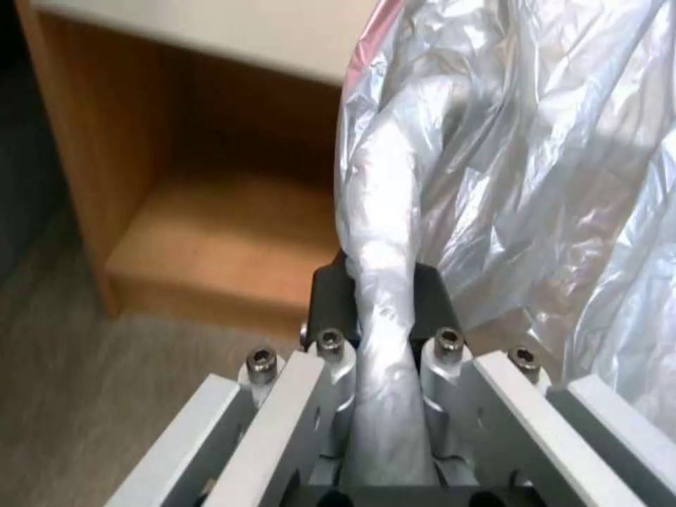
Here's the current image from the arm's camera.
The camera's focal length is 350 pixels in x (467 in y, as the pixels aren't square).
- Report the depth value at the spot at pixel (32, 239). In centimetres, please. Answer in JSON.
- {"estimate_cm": 44.6}
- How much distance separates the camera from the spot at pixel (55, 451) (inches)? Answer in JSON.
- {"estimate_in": 13.2}
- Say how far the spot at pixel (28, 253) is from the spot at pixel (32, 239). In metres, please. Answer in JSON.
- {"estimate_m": 0.015}
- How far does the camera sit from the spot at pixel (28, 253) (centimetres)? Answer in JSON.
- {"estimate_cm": 44.1}
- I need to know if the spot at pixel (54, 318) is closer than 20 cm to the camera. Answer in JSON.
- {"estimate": false}
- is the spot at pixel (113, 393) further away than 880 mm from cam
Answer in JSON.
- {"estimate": false}
